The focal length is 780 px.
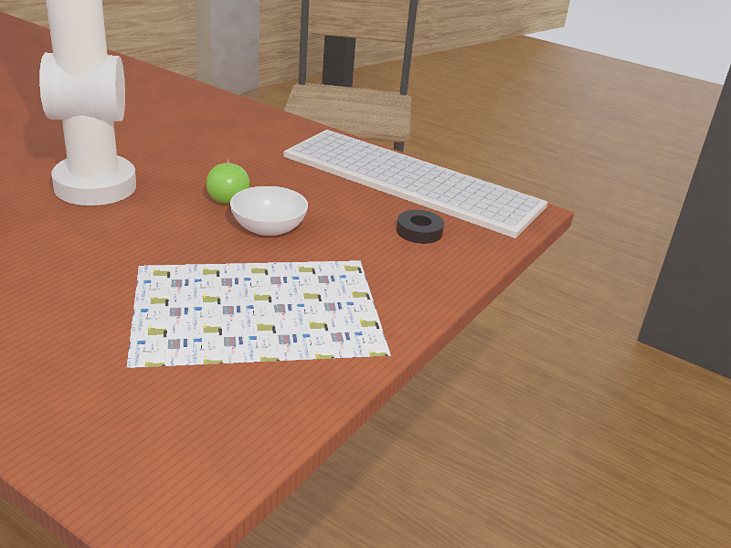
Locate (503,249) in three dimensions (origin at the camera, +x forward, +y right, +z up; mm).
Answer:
(1146, 203, 36)

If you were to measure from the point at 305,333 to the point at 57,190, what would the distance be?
48.2 centimetres

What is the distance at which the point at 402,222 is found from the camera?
3.777 ft

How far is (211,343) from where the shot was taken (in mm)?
904

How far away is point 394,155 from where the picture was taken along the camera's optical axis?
135.7 cm

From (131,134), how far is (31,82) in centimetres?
33.0

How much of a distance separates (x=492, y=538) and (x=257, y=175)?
1035mm

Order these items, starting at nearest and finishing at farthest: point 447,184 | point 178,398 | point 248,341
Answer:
point 178,398, point 248,341, point 447,184

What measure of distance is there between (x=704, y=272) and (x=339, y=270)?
5.225ft

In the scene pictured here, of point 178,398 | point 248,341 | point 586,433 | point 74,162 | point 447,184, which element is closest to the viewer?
point 178,398

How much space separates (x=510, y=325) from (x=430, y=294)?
5.041 ft

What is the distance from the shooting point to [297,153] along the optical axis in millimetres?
1337

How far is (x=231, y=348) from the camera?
2.954 feet

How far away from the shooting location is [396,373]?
0.888 metres

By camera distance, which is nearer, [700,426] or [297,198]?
[297,198]

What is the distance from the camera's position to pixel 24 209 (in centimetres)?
112.8

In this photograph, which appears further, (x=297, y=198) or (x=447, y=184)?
(x=447, y=184)

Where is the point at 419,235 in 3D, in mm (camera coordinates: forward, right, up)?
(1134, 79, 56)

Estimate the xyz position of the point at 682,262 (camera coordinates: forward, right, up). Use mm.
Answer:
(2306, 934, 34)

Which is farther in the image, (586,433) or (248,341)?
(586,433)

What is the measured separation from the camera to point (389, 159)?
4.418 ft

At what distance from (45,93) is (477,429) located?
4.684 ft

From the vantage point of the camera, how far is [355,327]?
955mm
